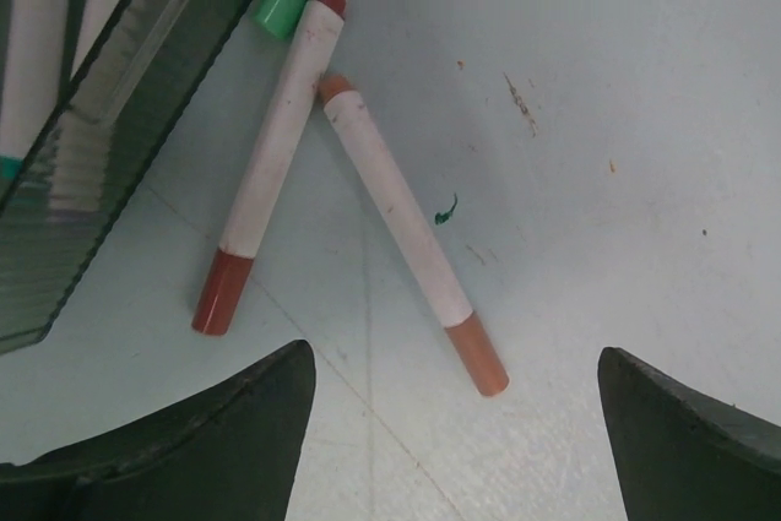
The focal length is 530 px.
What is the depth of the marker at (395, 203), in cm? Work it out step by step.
Actual span ≈ 12.5 cm
Edges: (328, 77), (497, 394)
Span in the image = sqrt((497 - 328)^2 + (394 - 77)^2) = 359 px
Depth = focal length * actual span / span in the image = 530 * 12.5 / 359 = 18.5 cm
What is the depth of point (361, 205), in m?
0.187
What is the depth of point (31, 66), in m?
0.156
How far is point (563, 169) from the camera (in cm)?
19.0
